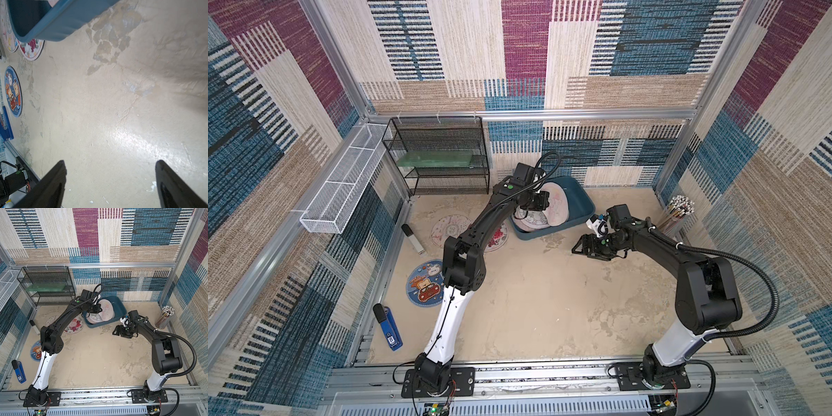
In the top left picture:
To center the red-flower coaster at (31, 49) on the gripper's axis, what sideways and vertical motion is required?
left 22.0 cm, then up 6.1 cm

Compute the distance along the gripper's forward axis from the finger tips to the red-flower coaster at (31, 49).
around 28.7 cm

